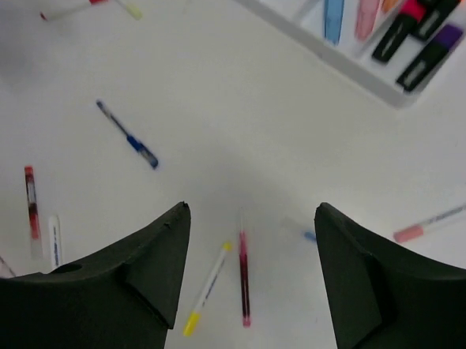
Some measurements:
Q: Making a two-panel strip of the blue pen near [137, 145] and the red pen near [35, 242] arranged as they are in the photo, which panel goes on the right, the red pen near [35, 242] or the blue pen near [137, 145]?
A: the blue pen
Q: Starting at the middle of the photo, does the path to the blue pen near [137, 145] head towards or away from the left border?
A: towards
